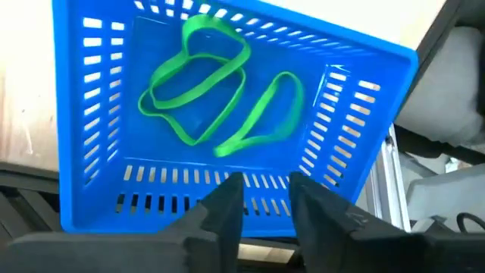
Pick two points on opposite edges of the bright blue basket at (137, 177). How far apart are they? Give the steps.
Actual size: about 15.2 cm
Edges: (57, 118), (392, 118)
Size in pixels = 392 - 57 = 335 px
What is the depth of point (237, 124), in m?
0.170
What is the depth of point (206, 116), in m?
0.162
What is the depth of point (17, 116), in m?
0.135
